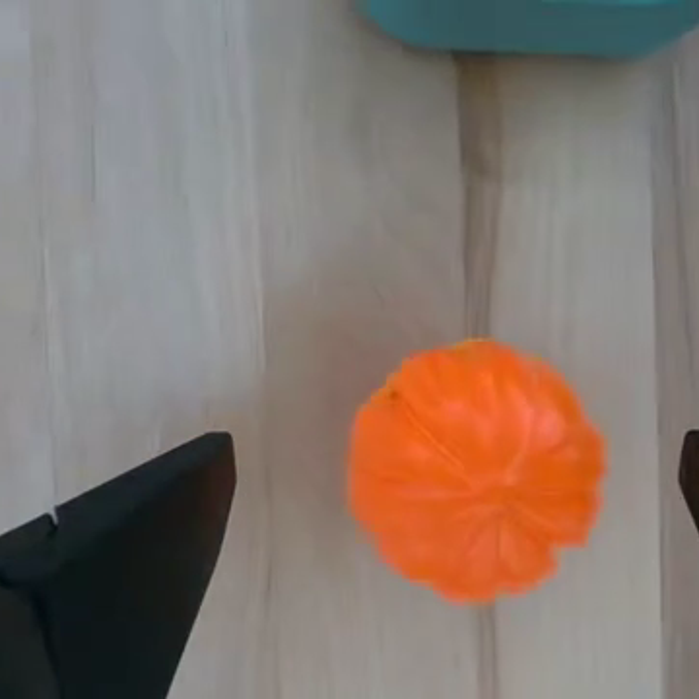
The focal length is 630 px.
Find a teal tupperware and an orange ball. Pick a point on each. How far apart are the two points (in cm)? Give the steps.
Teal tupperware: at (585, 28), depth ≈ 12.5 cm
Orange ball: at (476, 445), depth ≈ 11.2 cm
Gap in the image plane ≈ 8.5 cm
Depth gap = 12.5 - 11.2 = 1.3 cm
Distance = √(gap in the image plane² + depth gap²) = √(8.5² + 1.3²) = 8.6 cm
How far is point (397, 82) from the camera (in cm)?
14.3
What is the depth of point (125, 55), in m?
0.135
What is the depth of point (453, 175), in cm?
14.5
